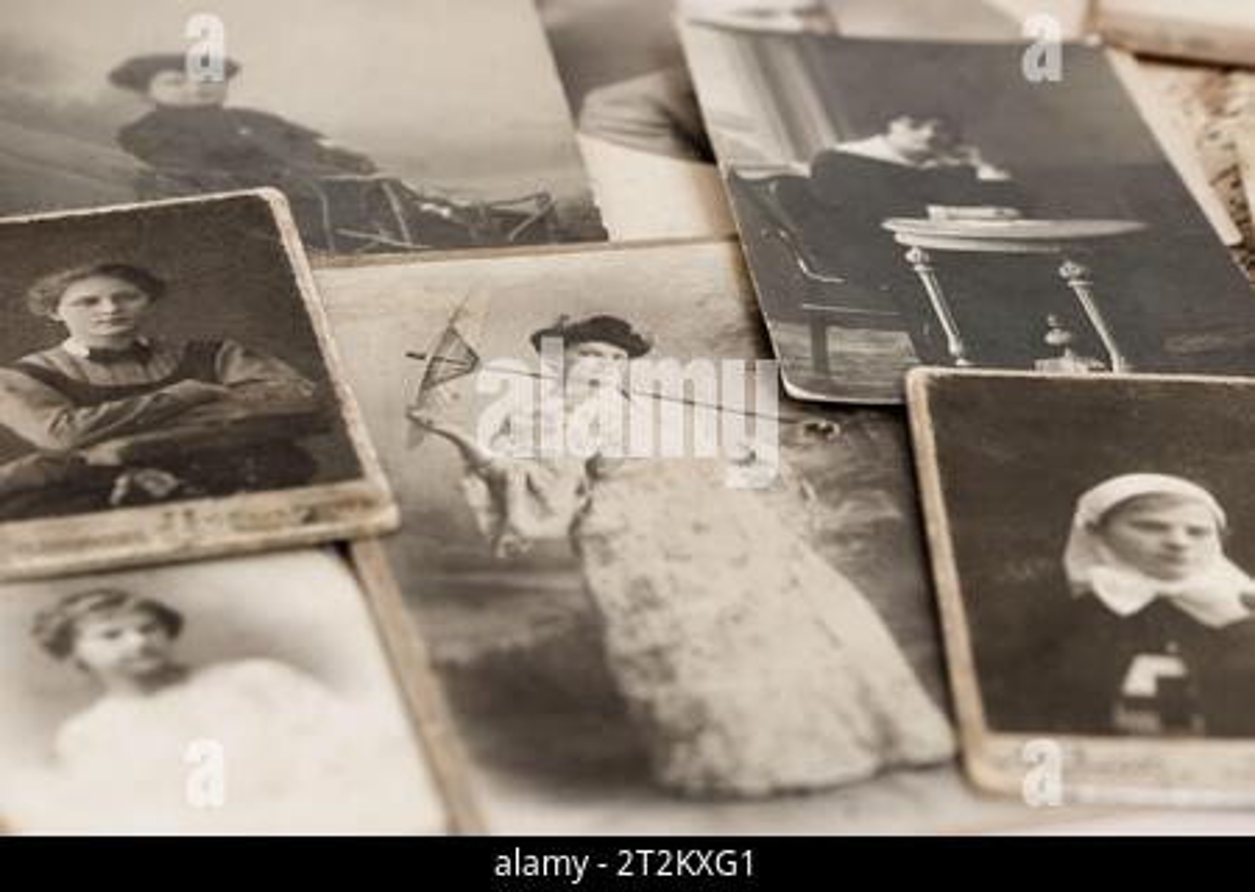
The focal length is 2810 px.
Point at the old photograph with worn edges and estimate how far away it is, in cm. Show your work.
Position in the image: (648, 567)
Opposite edges: (363, 266), (899, 829)
Apparent size = sqrt((899 - 363)**2 + (829 - 266)**2) = 777 px
Real size ~ 13.0 cm
Depth = focal length * real size / apparent size = 2810 * 13.0 / 777 = 47.0 cm
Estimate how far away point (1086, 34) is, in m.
0.618
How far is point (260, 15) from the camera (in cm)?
58.5
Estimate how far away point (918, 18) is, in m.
0.620
